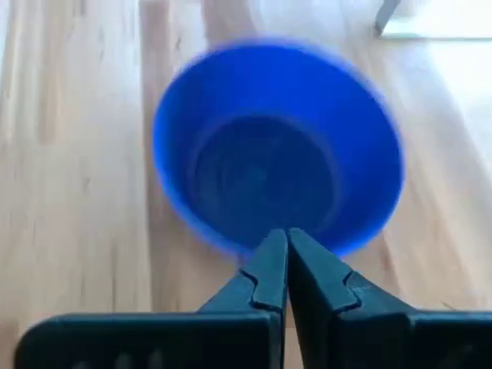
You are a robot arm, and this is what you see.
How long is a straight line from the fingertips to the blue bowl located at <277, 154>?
roughly 9.4 cm
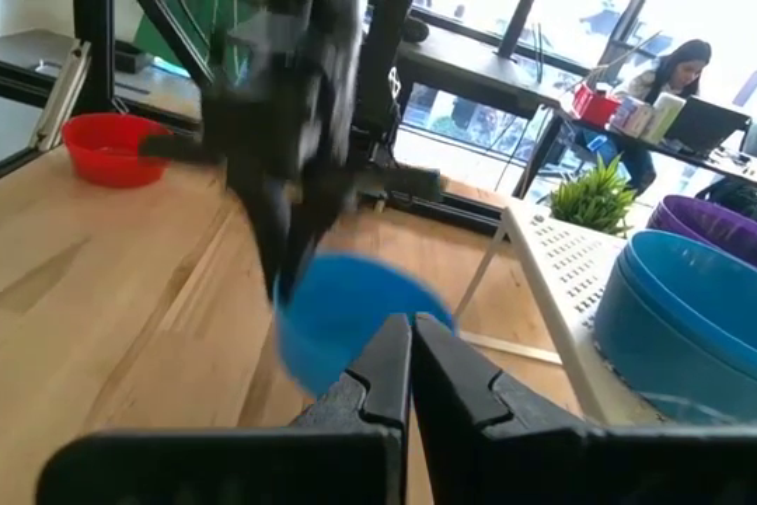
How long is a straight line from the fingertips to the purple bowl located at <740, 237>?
roughly 37.4 cm
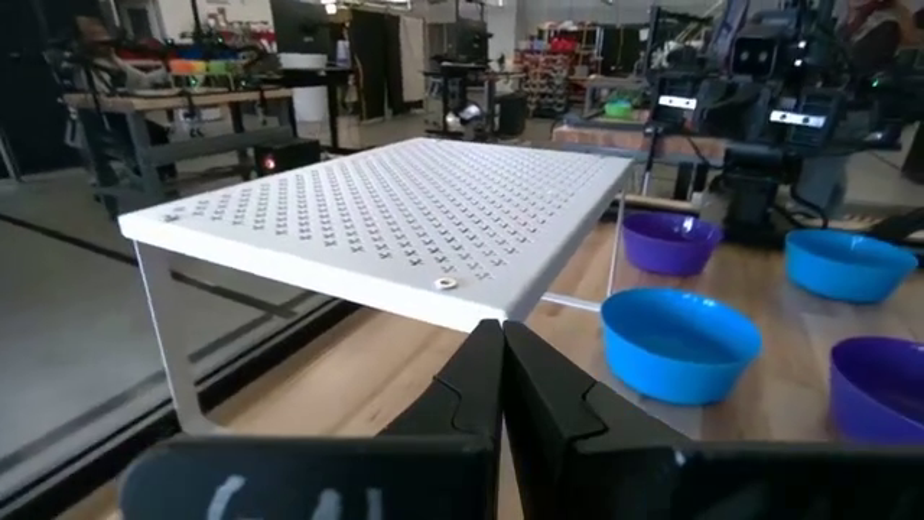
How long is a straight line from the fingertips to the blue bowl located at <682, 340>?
roughly 36.3 cm
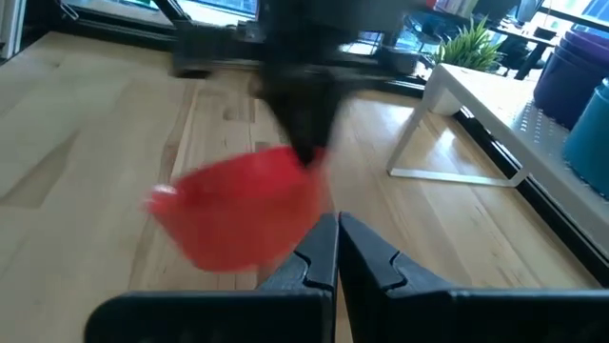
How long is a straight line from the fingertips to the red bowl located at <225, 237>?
roughly 10.5 cm
